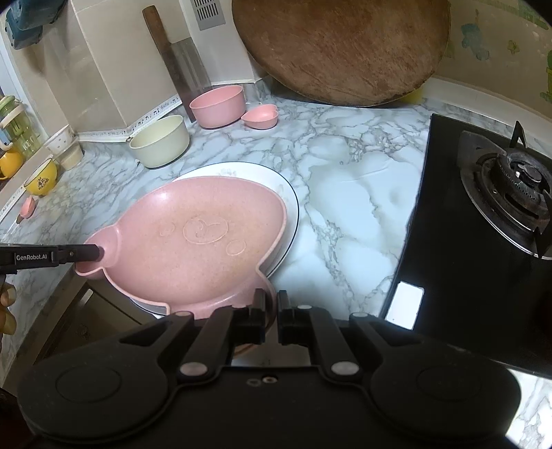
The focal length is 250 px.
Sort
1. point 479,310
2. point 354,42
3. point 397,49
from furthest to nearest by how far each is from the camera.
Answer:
point 354,42
point 397,49
point 479,310

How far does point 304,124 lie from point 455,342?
386 mm

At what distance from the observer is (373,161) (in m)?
0.312

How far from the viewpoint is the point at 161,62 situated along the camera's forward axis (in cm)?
41.7

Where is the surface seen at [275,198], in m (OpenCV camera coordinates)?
(0.004, -0.029, 0.212)

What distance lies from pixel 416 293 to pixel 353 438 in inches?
7.16

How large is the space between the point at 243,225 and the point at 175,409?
18.8 centimetres

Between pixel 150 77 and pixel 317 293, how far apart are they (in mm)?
510

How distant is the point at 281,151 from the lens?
0.365 meters

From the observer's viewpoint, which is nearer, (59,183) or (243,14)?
(243,14)

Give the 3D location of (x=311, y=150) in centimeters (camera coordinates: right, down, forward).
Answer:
(5.9, -12.1, 35.3)

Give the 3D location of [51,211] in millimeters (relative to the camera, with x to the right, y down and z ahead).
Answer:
(-536, -54, 458)

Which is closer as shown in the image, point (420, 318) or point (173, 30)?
point (420, 318)

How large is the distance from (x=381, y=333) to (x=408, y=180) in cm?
26.1

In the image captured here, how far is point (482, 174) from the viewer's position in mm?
233

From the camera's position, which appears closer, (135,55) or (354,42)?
(354,42)

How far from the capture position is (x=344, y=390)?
4.9cm

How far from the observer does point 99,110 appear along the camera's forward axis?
1.396ft

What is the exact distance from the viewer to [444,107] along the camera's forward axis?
0.385 meters

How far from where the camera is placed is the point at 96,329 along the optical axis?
22.8cm

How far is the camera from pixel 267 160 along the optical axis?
14.05 inches

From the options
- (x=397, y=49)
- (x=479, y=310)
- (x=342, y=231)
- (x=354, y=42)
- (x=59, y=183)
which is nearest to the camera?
(x=479, y=310)

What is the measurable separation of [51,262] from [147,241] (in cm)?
10.1
